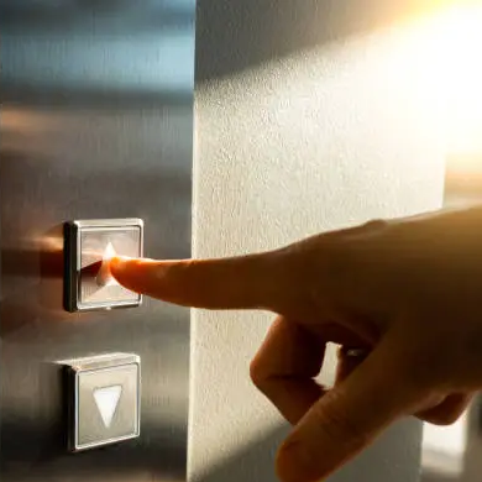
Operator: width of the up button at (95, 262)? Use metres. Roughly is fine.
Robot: 0.04m
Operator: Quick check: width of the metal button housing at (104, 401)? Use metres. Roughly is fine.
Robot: 0.04m
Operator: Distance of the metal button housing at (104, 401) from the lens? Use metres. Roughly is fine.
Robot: 0.54m
